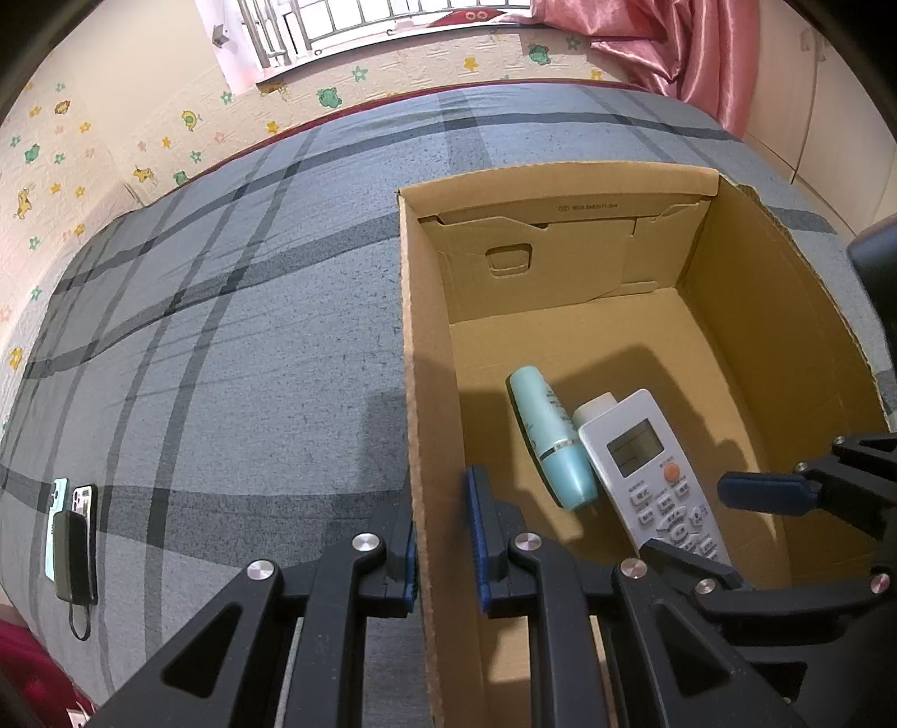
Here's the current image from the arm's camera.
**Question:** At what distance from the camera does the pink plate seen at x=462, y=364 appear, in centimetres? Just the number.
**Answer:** not in the image

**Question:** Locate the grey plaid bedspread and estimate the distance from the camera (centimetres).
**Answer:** x=235, y=335, 29.9 cm

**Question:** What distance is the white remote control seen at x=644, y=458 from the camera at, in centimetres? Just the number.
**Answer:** 14.4

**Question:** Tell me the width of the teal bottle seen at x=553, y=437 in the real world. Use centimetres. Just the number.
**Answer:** 2.8

